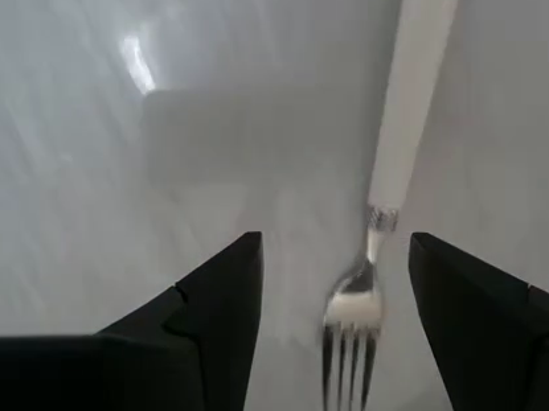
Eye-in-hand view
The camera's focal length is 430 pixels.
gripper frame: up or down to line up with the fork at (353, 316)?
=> Down
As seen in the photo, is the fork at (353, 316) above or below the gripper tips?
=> Below
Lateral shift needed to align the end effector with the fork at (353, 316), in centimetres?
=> Right: 1.8 centimetres
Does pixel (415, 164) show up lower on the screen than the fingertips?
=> No
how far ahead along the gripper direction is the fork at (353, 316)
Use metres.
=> ~0.084 metres
